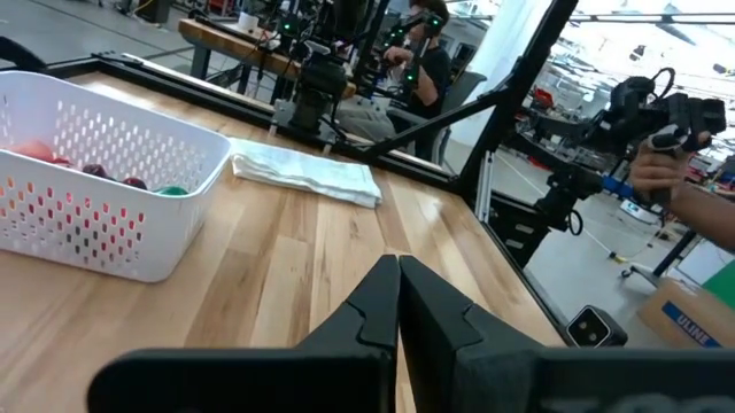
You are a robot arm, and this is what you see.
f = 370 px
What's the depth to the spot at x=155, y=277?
0.28 m

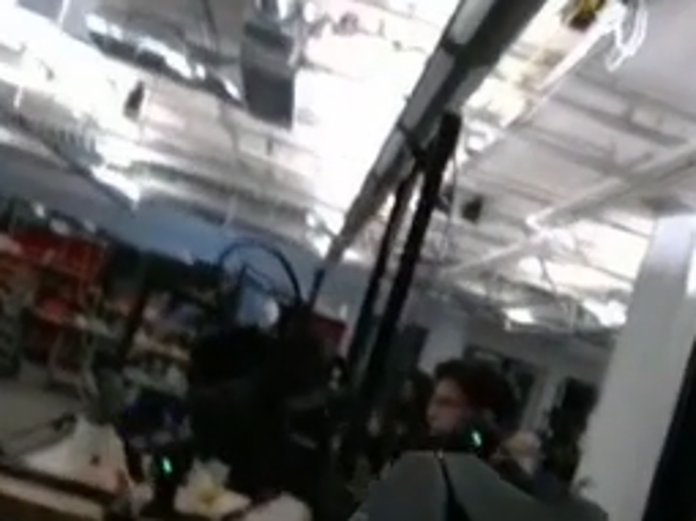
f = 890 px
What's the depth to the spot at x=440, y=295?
5.45 m

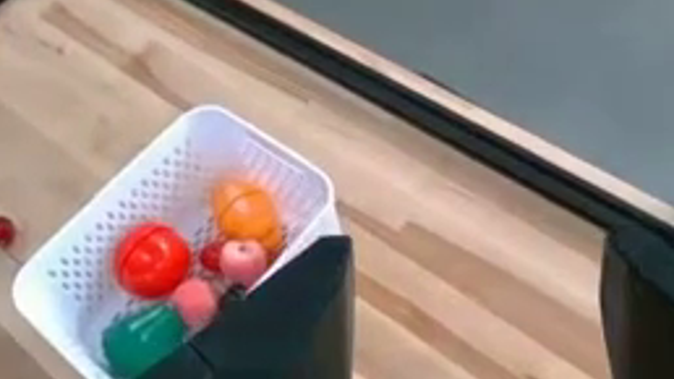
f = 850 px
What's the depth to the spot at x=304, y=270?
0.10 m

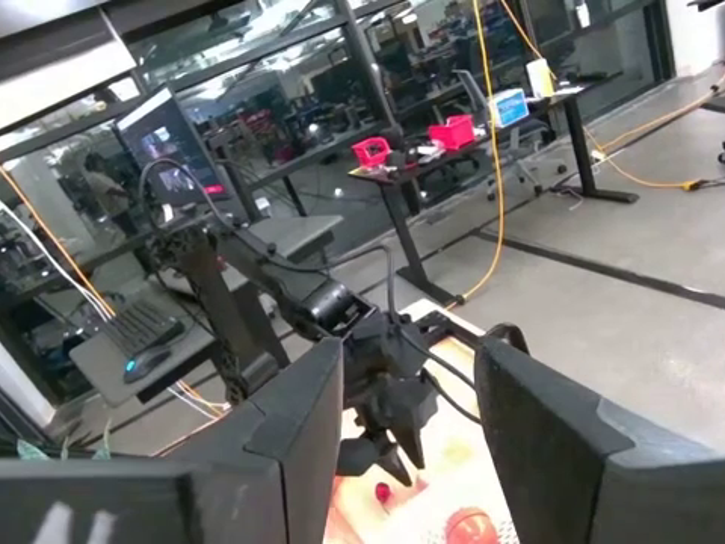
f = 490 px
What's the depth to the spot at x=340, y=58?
3.80 m

